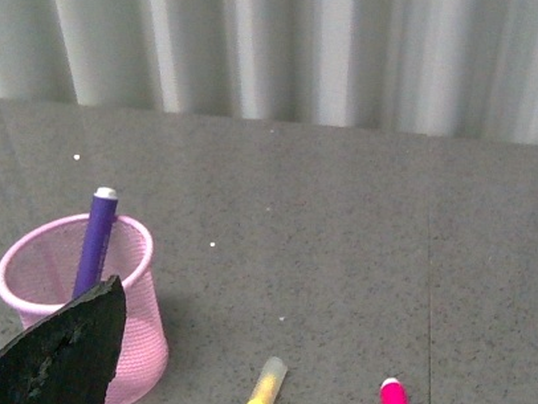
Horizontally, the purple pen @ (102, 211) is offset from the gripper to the left.
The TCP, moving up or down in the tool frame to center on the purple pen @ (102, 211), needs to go 0.101 metres down.
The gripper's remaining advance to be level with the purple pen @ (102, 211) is 0.190 metres.
